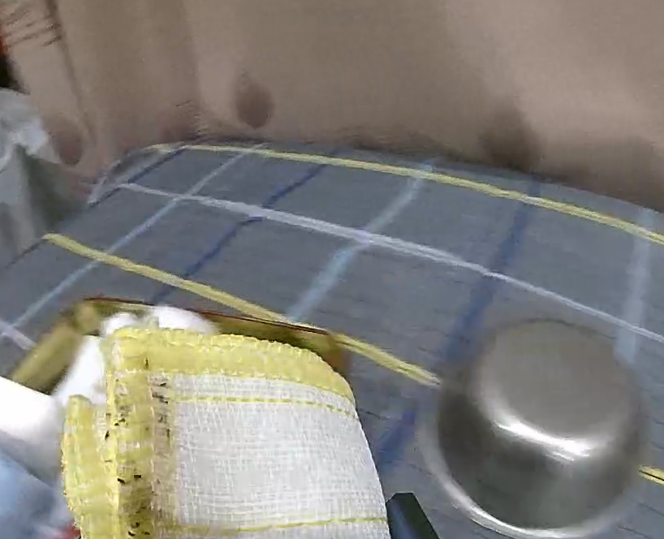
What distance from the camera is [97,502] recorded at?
0.240 ft

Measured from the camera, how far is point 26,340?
0.33 meters

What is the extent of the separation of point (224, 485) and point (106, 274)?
352mm

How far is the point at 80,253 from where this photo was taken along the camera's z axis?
0.43 m

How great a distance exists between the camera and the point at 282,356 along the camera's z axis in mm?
108

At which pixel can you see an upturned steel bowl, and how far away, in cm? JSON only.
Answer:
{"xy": [547, 432], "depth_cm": 19.2}

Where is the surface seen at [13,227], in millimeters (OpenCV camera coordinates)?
(-559, -100, 766)

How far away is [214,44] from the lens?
524 mm

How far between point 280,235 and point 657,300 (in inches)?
11.63

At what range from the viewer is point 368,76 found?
0.45 metres

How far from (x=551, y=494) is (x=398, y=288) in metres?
0.18

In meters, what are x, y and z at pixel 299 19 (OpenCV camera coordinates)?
(-0.023, -0.242, 0.438)

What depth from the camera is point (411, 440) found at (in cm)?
23.9

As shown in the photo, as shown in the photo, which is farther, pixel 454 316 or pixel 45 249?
pixel 45 249

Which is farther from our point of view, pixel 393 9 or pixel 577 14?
pixel 393 9

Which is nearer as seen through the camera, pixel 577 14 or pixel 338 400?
pixel 338 400

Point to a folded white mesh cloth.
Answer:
[263,513]

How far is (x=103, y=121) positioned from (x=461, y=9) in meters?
0.45

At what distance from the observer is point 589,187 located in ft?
1.29
